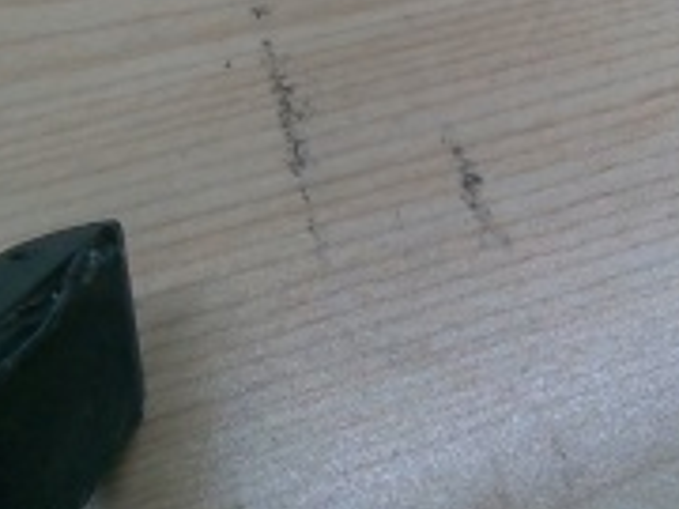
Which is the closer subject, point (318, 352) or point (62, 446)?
point (62, 446)

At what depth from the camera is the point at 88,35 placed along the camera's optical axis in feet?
0.412

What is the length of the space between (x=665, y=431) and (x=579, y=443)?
10mm

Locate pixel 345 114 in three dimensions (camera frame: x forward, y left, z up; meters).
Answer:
(0.114, -0.001, 0.020)

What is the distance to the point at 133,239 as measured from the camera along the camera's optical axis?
111 mm

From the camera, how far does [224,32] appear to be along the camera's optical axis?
12.3cm

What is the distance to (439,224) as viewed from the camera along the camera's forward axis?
0.106 metres

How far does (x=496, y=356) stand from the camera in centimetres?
9.8

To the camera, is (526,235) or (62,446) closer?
(62,446)

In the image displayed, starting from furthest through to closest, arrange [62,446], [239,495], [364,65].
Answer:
[364,65], [239,495], [62,446]

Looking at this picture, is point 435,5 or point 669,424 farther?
point 435,5

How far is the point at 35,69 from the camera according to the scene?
125 millimetres

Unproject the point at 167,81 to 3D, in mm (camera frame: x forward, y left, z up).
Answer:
(121, 24, 25)

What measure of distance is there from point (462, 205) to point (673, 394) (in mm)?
35

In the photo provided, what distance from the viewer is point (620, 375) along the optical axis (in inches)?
3.74

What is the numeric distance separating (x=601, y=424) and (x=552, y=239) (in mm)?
24

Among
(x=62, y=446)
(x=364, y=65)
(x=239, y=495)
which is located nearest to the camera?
(x=62, y=446)

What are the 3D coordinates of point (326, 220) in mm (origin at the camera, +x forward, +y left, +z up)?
(108, 1, 5)

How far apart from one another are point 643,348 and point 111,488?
0.210ft

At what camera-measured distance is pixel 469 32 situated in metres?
0.117

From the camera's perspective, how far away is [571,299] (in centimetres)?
9.9

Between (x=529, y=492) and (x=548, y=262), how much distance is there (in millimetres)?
28
